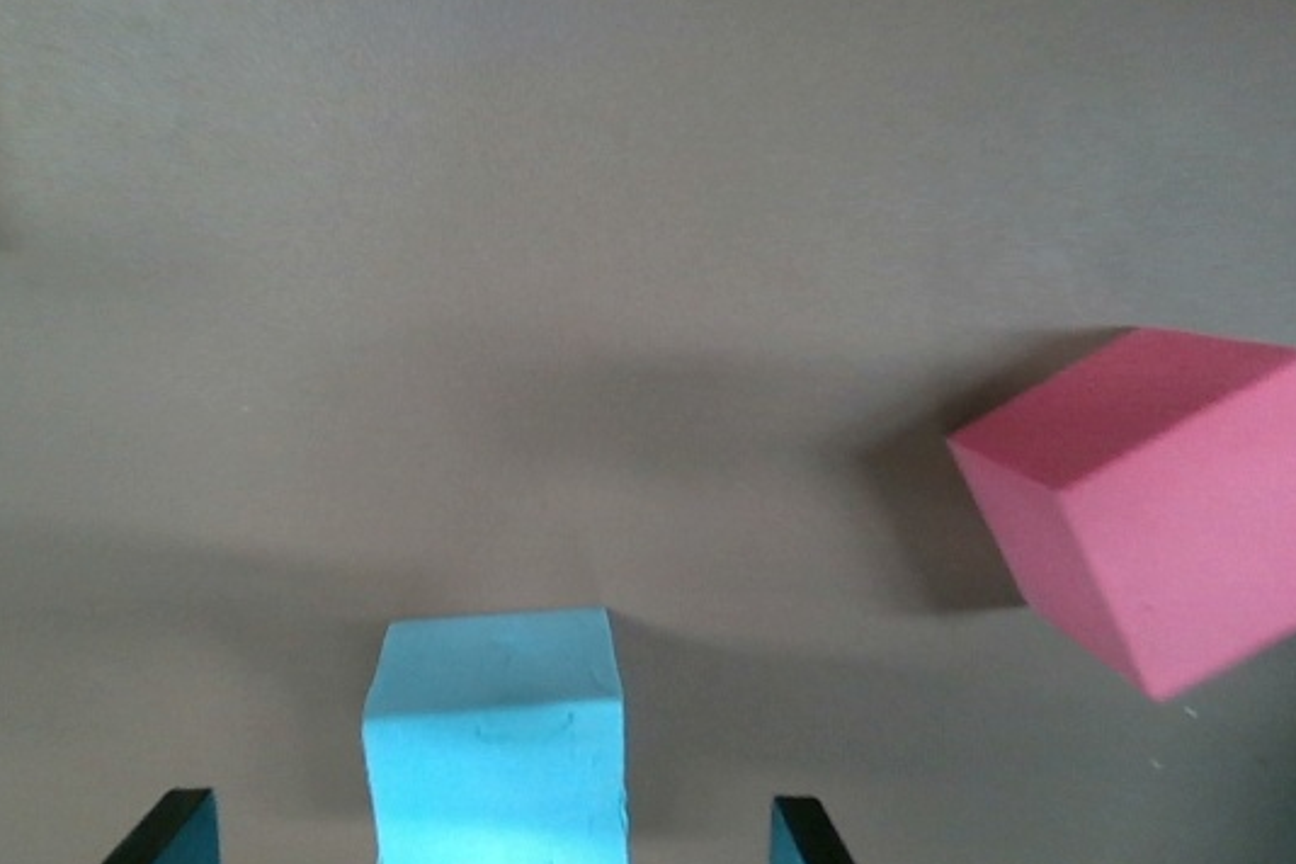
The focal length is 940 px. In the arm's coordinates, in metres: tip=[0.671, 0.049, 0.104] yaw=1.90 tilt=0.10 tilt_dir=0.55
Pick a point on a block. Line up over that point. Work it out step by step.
Block: pixel (491, 712)
Going straight down, the gripper lands at: (511, 653)
Gap right in the image ≈ -0.004 m
Gap up in the image ≈ -0.006 m
Image right, in the arm's axes = (cos(yaw), sin(yaw)) = (cos(1.90), sin(1.90)) = (-0.323, 0.946)
Image up, in the arm's axes = (-sin(yaw), cos(yaw)) = (-0.946, -0.323)
Move = gap right × image right + gap up × image up = -0.004 × (-0.323, 0.946) + (-0.006) × (-0.946, -0.323) = (0.007, -0.002) m
New position = tip + move = (0.671, 0.049) + (0.007, -0.002) = (0.678, 0.047) m
Distance to move = √(0.007² + (-0.002)²) = 0.007 m
Lined up already (within 0.02 m)? 0.007 < 0.02, so yes
